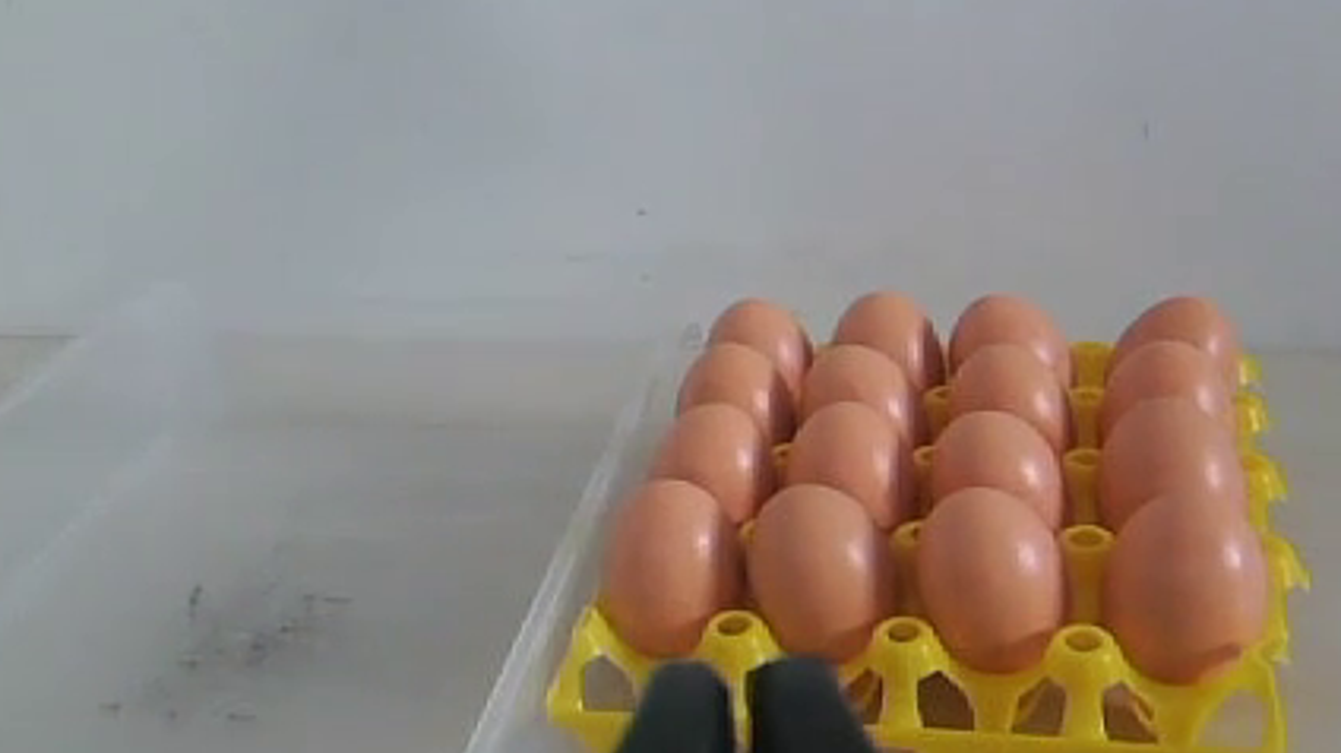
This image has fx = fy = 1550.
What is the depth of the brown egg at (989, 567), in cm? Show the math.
Actual size ≈ 5.0 cm
Opposite edges: (989, 488), (989, 672)
Apparent size = 672 − 488 = 184 px
Depth = focal length × actual size / apparent size = 1550 × 5.0 / 184 = 42.1 cm
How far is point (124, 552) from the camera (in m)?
0.60
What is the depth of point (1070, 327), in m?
0.69
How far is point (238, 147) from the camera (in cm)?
74.8
